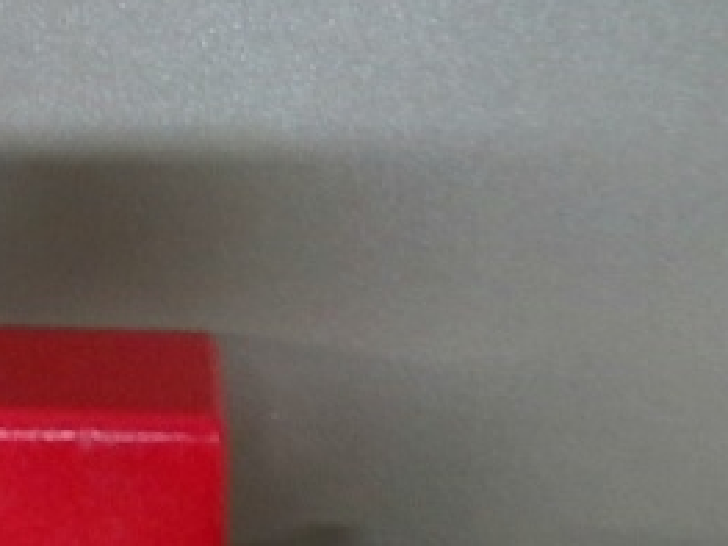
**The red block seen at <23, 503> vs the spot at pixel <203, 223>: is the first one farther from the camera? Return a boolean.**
false

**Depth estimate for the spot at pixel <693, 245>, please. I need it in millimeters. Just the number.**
179

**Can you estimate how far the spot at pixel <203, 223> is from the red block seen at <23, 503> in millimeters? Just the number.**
60

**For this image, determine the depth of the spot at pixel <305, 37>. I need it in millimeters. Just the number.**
163

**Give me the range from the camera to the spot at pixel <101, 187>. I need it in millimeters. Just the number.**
162

